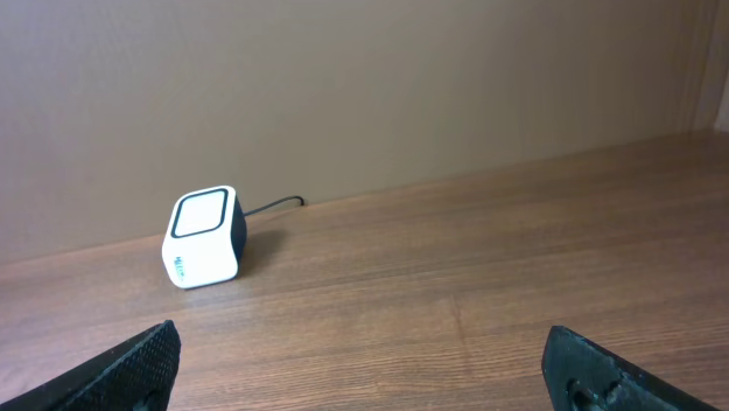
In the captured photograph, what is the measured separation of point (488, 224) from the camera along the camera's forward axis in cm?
46.8

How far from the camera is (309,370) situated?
32.3 centimetres

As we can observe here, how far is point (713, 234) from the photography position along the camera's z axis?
1.219 feet

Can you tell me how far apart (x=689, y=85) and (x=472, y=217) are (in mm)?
396

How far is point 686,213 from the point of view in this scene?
0.41 m

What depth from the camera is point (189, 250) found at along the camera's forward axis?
17.96 inches

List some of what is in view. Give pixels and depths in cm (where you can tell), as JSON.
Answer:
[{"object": "dark cable", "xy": [274, 206]}, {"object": "scanner", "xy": [203, 238], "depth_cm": 46.0}]

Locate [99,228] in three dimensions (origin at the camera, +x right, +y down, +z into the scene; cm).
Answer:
(-46.5, 4.0, 65.6)

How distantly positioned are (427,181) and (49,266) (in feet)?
2.15

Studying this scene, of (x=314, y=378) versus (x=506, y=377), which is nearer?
(x=506, y=377)

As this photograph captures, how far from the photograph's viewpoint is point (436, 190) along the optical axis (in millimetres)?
581

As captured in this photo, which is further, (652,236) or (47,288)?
(47,288)

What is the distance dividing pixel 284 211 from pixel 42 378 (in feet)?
1.17

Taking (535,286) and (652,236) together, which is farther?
(652,236)

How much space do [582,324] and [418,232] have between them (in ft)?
0.71

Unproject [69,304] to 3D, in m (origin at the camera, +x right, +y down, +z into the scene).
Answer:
(-0.402, 0.134, 0.508)

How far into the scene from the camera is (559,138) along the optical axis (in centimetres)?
59.1

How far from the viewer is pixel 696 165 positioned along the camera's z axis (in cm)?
49.2
